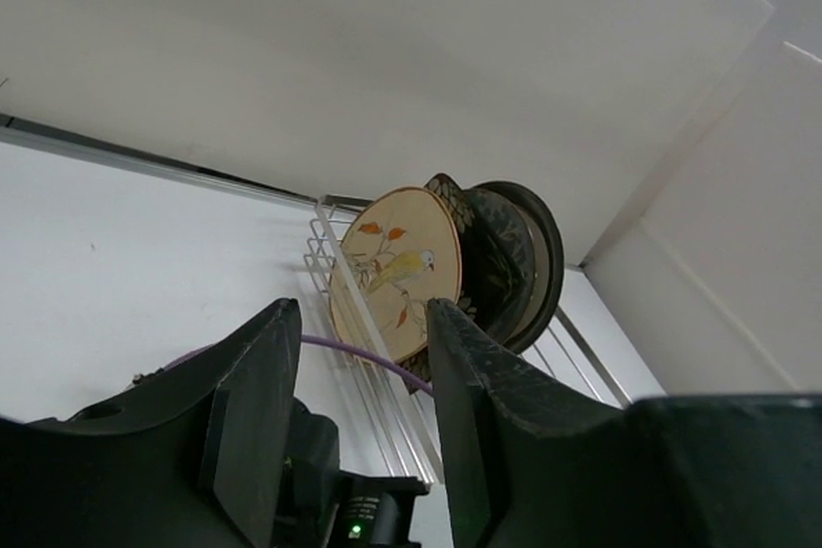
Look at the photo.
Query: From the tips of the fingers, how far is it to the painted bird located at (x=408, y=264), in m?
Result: 0.444 m in a straight line.
